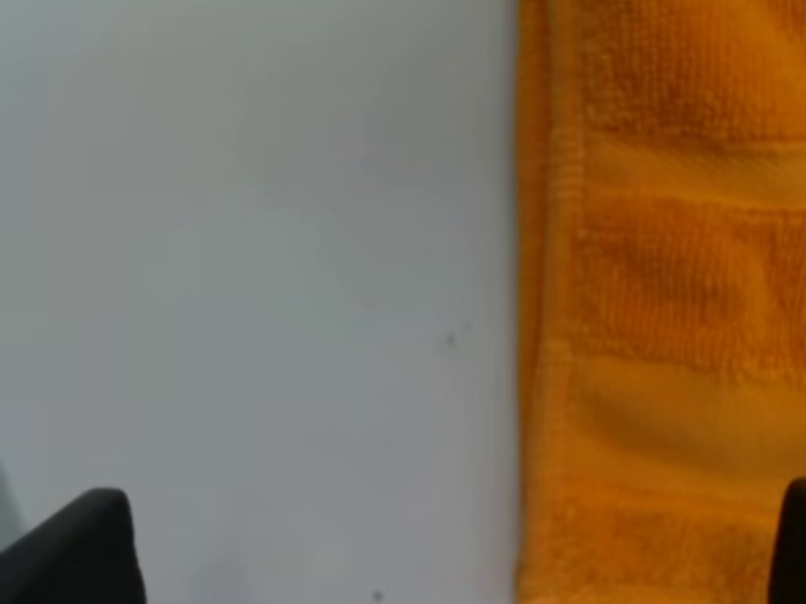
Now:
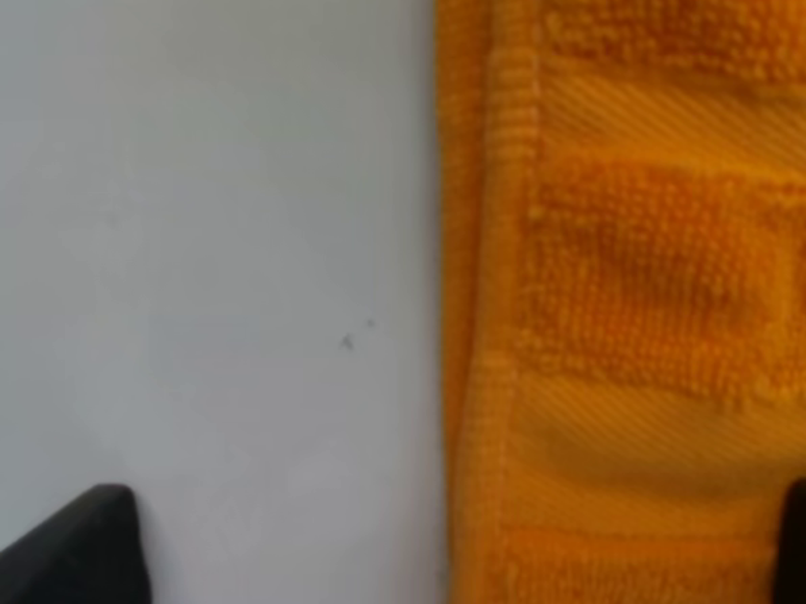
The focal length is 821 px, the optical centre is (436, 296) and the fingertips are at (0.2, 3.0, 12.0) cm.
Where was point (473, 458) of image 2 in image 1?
[540, 422]
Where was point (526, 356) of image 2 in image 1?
[578, 339]
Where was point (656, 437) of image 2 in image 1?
[673, 402]
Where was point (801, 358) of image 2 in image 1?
[783, 346]
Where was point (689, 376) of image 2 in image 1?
[694, 353]
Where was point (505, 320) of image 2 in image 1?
[562, 313]
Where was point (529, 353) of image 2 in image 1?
[580, 337]
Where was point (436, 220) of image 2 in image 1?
[513, 247]
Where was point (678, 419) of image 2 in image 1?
[688, 388]
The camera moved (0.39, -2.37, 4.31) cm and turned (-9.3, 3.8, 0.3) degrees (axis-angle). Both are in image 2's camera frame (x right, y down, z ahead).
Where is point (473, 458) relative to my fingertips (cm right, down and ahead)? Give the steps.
Match in image 1: (540, 422)
Lens distortion: small
Without the rotation = (540, 422) rotated by (9.3, -3.8, -0.3) degrees = (484, 287)
Shift in y = 287 - 458 = -171 px
Pixels from centre = 287 - 296 = -9 px
Depth = (focal length * move down - pixels from centre * move ahead) / shift = (821 * (-2.37) - (-9) * 4.31) / (-171) = (-1945.77 - (-38.79)) / (-171) = -1906.98 / (-171) = 11.2 cm
Right of the camera = (x - centre x) * depth / focal length = (473 - 436) * 11.2 / 821 = 0.5 cm
Down from the camera = (y - centre y) * depth / focal length = (458 - 296) * 11.2 / 821 = 2.2 cm
Offset = (right, down, depth) - fingertips = (0.5, 2.2, 11.2) - (0.2, 3.0, 12.0) = (0.3, -0.8, -0.8) cm
Between the fingers? maybe
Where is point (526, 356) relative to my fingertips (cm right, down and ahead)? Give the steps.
Match in image 1: (578, 339)
Lens distortion: small
Without the rotation = (578, 339) rotated by (9.3, -3.8, -0.3) degrees = (523, 205)
Shift in y = 205 - 356 = -151 px
Pixels from centre = 205 - 296 = -91 px
Depth = (focal length * move down - pixels from centre * move ahead) / shift = (821 * (-2.37) - (-91) * 4.31) / (-151) = (-1945.77 - (-392.21)) / (-151) = -1553.56 / (-151) = 10.3 cm
Right of the camera = (x - centre x) * depth / focal length = (526 - 436) * 10.3 / 821 = 1.1 cm
Down from the camera = (y - centre y) * depth / focal length = (356 - 296) * 10.3 / 821 = 0.8 cm
Offset = (right, down, depth) - fingertips = (1.1, 0.8, 10.3) - (0.2, 3.0, 12.0) = (0.9, -2.2, -1.7) cm
Between the fingers? no
